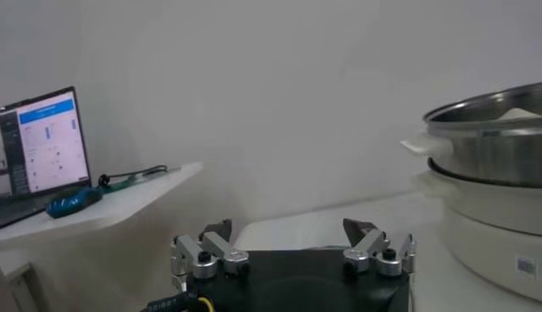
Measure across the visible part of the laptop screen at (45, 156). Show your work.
Physical size ≈ 23.5 cm
Edges: (35, 98), (52, 189)
Size in pixels = √((52 - 35)² + (189 - 98)²) = 93 px
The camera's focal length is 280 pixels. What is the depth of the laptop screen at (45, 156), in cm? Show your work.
Distance from the camera = focal length × physical size / size in pixels = 280 × 23.5 / 93 = 70.8 cm
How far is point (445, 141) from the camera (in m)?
0.354
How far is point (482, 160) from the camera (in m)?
0.315
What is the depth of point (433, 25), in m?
0.631
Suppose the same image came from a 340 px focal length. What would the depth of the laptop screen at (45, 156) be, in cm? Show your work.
Distance from the camera = focal length × physical size / size in pixels = 340 × 23.5 / 93 = 85.9 cm
